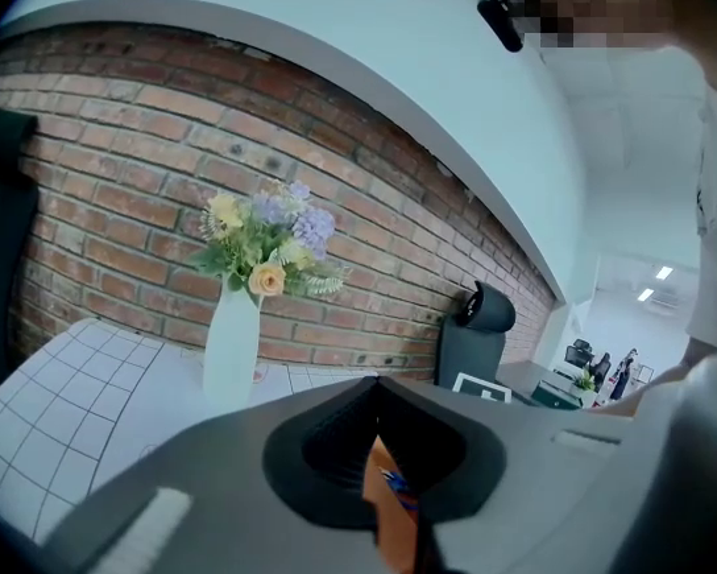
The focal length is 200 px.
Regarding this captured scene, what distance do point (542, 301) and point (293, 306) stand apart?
6.118 ft

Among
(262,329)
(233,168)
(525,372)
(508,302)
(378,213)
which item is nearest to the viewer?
(233,168)

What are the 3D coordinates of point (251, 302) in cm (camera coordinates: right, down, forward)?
(-16.6, 2.5, 29.2)

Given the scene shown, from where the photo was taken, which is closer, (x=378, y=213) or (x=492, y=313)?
(x=378, y=213)

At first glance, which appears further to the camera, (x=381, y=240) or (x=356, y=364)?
(x=356, y=364)

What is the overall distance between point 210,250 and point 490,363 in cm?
97.6

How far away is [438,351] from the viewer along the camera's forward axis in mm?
566

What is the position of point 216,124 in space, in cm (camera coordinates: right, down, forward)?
(-30.0, -32.9, 29.3)

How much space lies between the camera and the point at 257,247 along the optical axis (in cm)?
24.0

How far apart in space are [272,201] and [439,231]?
0.534 meters

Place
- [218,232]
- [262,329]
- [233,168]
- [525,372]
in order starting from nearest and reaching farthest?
[218,232] → [233,168] → [262,329] → [525,372]

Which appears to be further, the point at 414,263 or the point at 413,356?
the point at 413,356

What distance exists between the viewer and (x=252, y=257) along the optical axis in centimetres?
23.8

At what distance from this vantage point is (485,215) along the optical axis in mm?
683

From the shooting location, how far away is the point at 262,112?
322mm

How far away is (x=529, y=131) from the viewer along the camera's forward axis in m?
0.512

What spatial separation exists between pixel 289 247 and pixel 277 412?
199 millimetres

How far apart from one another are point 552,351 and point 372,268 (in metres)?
2.188

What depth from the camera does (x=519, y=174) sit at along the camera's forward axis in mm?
526

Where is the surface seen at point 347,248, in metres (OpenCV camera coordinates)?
(-0.028, -0.095, 0.487)

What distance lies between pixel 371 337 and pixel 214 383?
0.413 meters

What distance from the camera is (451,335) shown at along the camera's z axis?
578 mm

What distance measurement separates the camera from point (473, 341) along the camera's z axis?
644 millimetres
